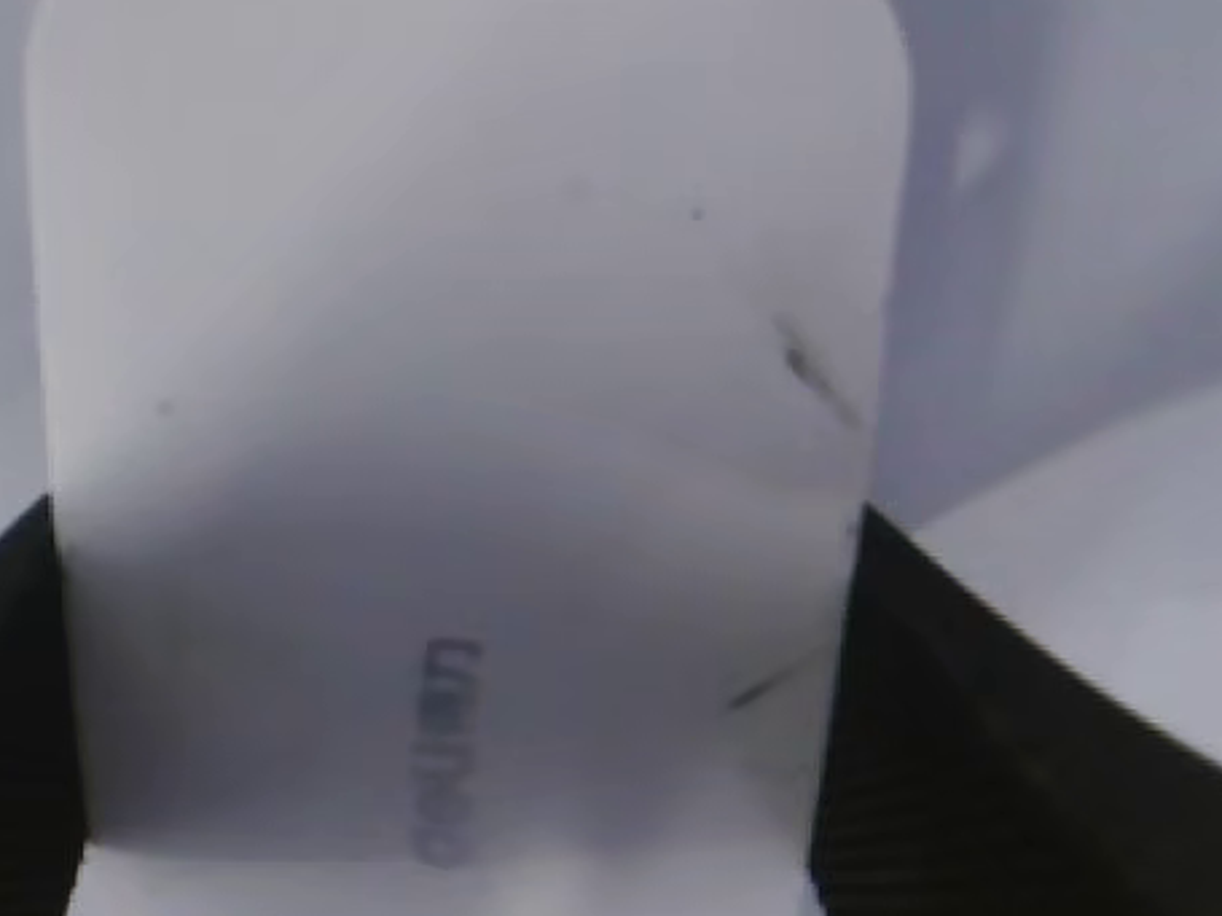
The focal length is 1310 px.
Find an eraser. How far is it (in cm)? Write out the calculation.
Location: (452, 294)
Edges: (46, 432), (874, 432)
Apparent size = 874 - 46 = 828 px
True size: about 6.1 cm
Depth = focal length * true size / apparent size = 1310 * 6.1 / 828 = 9.7 cm
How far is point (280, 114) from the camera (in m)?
0.090
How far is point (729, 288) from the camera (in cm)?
9.3
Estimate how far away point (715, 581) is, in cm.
9.9
